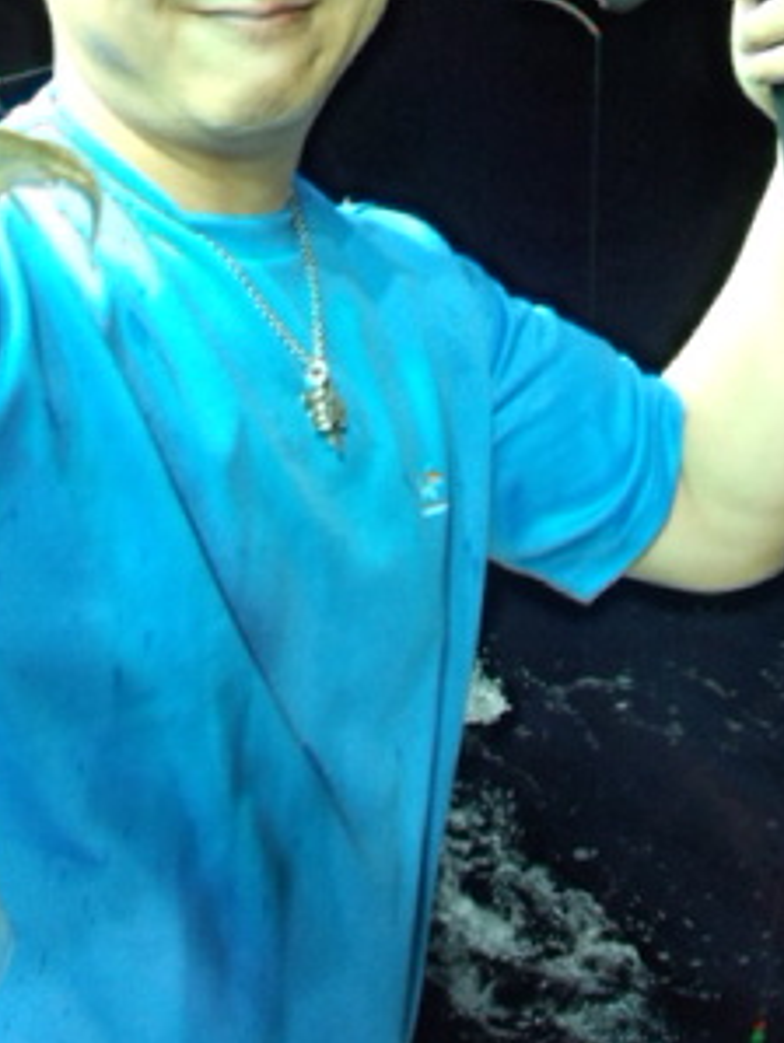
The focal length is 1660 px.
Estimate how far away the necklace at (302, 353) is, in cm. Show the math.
Edge pixels: (292, 218), (347, 428)
True span ≈ 10.2 cm
Apparent span = √((347 − 292)² + (428 − 218)²) = 217 px
Depth = focal length × true span / apparent span = 1660 × 10.2 / 217 = 78.0 cm
